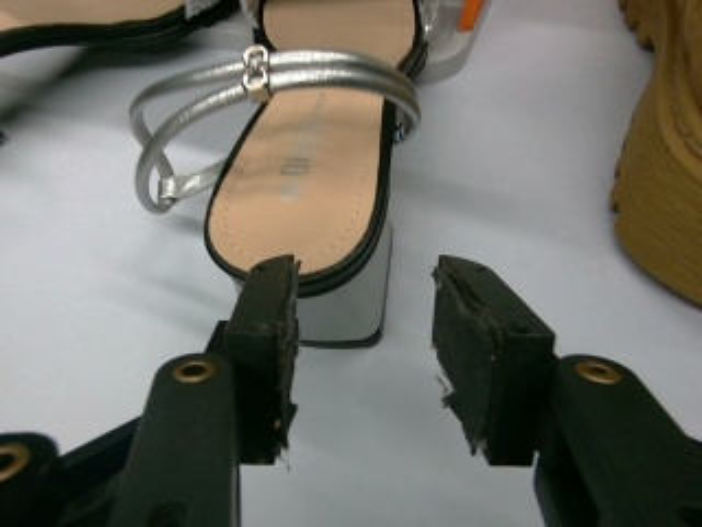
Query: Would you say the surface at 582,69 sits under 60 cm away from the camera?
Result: yes
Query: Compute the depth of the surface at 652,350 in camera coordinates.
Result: about 16.1 cm
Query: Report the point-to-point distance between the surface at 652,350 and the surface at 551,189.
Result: about 7.2 cm
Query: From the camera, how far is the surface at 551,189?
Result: about 20.0 cm
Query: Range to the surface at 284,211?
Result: about 13.5 cm
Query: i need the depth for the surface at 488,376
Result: about 7.5 cm
